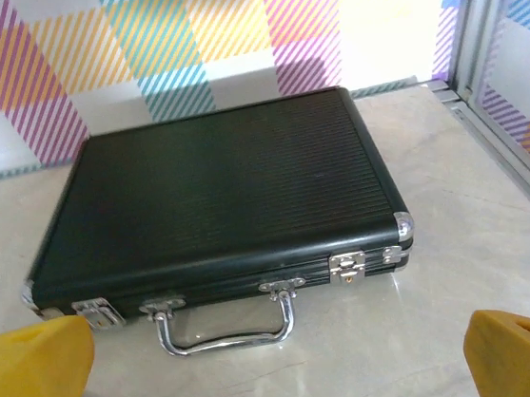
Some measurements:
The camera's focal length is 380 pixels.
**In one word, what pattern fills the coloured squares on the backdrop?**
Stripes

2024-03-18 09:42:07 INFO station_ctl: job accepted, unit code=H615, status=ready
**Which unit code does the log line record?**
The unit code recorded is H615.

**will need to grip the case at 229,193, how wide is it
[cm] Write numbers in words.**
twenty-nine centimetres

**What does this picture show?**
A black hard-sided case with silver latches and a metal handle lies on a pale surface in front of a colourful patterned backdrop, with yellow-orange gripper tips at the lower edges.

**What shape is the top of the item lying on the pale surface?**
Rectangular with rounded corners

